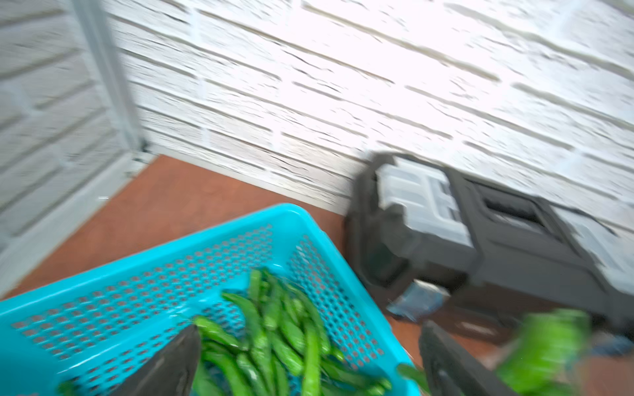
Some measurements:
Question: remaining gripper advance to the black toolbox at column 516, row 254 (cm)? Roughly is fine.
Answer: Around 15 centimetres to go.

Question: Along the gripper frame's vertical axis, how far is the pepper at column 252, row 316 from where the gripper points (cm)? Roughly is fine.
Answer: The gripper should go 17 centimetres down.

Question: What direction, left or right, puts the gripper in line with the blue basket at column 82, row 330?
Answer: Left, I think.

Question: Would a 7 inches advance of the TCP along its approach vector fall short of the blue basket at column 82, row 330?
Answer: No.

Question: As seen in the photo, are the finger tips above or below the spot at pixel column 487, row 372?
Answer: In the photo, the finger tips are above the spot at pixel column 487, row 372.

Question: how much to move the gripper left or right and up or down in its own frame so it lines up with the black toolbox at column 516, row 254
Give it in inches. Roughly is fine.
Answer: Move 10 inches right and 3 inches down.

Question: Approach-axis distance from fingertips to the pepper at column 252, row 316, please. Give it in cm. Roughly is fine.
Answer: About 13 centimetres, forward only.

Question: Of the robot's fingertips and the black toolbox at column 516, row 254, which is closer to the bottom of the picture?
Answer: The robot's fingertips are nearer the bottom of the picture than the black toolbox at column 516, row 254.

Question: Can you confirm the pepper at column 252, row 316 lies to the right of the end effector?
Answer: No.

